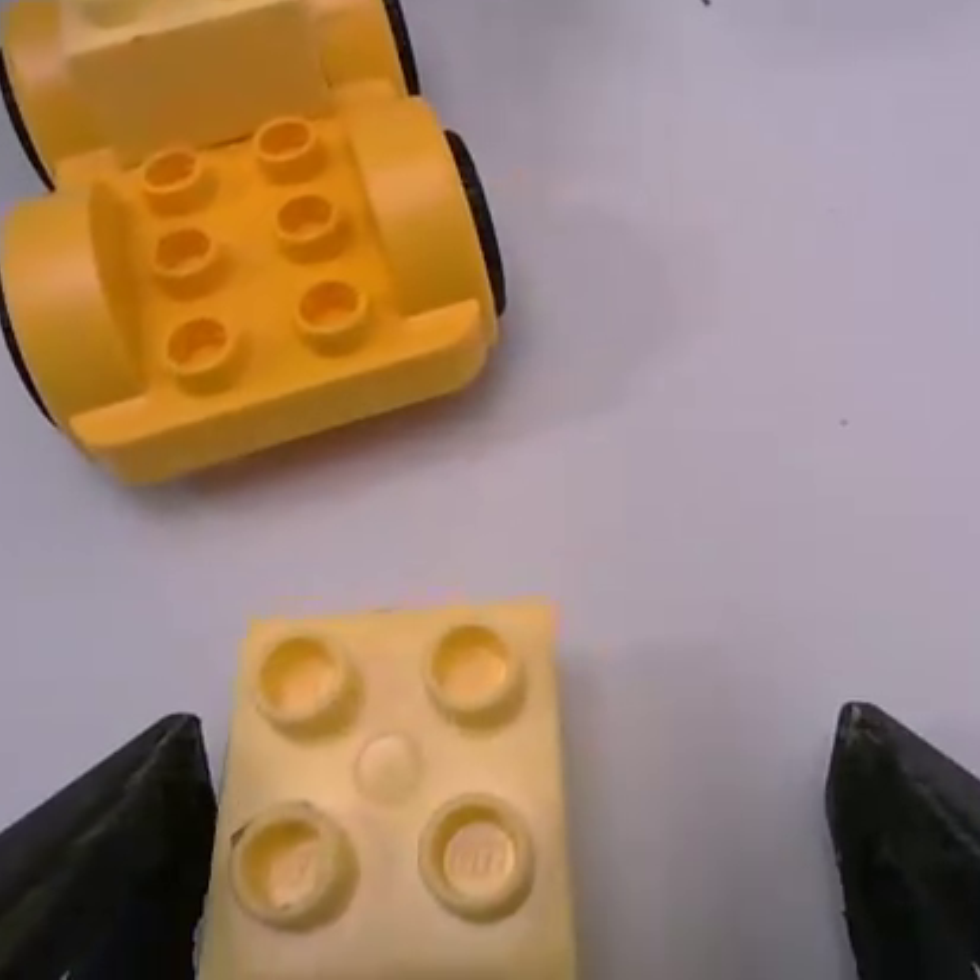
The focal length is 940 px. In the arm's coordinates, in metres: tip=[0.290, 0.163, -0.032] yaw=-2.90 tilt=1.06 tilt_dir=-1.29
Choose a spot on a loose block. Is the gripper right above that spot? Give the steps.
Loose block: at (387, 767)
Going straight down, the gripper lands at: (522, 762)
Error right in the picture ≈ -0.011 m
Error up in the picture ≈ -0.003 m
Picture right, in the arm's axes = (cos(yaw), sin(yaw)) = (cos(-2.90), sin(-2.90)) = (-0.971, -0.239)
Picture up, in the arm's axes = (-sin(yaw), cos(yaw)) = (0.239, -0.971)
Move = error right * picture right + error up * picture up = -0.011 * (-0.971, -0.239) + (-0.003) * (0.239, -0.971) = (0.010, 0.006) m
Goal = tip + move = (0.290, 0.163) + (0.010, 0.006) = (0.300, 0.169) m
Distance to move = sqrt(0.010^2 + 0.006^2) = 0.012 m
Lined up (within 0.02 m)? 0.012 < 0.02, so yes
